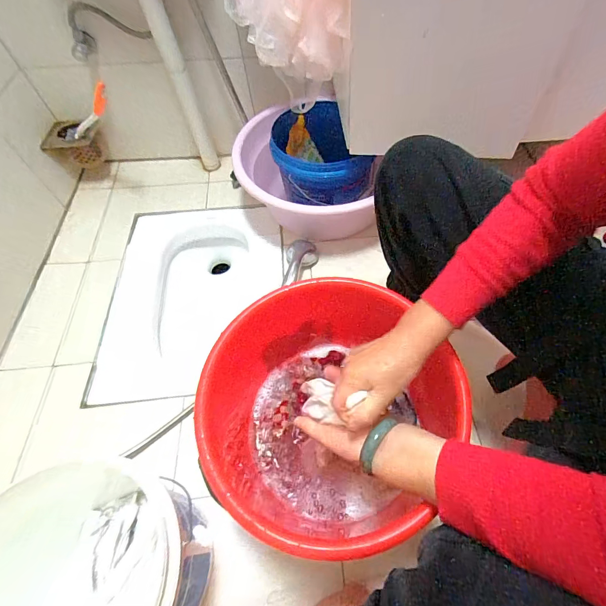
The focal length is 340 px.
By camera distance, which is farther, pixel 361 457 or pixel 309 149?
pixel 309 149

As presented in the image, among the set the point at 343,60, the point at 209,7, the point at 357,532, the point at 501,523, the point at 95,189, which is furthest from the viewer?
the point at 95,189

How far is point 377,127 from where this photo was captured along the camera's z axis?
621 millimetres

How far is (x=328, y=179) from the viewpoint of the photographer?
0.762 m

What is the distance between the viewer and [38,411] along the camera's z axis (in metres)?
0.760

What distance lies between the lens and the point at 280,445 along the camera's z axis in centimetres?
56.3

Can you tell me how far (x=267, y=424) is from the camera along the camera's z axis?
577mm

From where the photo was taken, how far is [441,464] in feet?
1.075

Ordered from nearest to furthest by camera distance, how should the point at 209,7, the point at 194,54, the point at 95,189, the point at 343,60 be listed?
the point at 343,60 < the point at 209,7 < the point at 194,54 < the point at 95,189

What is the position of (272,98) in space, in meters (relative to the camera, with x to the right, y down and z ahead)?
(-0.081, -0.600, 0.992)

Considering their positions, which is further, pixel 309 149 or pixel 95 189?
pixel 95 189

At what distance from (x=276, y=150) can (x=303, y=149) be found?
0.564 feet

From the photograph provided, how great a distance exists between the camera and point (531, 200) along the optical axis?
0.996 ft

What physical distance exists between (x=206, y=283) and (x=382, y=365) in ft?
2.598

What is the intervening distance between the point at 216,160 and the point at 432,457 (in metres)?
1.047

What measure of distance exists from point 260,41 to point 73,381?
782 millimetres

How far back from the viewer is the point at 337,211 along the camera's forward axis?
750 mm

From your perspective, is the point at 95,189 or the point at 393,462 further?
the point at 95,189

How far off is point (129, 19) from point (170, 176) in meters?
0.390

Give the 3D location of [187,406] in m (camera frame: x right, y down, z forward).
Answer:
(-0.227, 0.207, 0.734)

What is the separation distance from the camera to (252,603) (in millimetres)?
556

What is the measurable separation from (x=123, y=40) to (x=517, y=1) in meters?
0.879

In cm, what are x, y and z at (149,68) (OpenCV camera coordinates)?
(-40.1, -62.6, 92.9)
